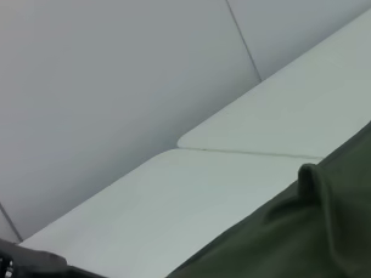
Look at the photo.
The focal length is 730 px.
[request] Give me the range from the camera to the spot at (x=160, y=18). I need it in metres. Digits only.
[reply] 0.985
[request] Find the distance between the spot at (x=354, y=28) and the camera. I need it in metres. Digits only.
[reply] 1.089
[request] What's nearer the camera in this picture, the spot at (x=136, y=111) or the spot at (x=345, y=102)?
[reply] spot at (x=345, y=102)
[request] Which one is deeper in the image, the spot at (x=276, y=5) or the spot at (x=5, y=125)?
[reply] spot at (x=276, y=5)
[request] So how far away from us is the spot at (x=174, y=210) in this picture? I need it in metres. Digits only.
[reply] 0.745
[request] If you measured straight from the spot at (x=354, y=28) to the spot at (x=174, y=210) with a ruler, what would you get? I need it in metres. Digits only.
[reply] 0.493
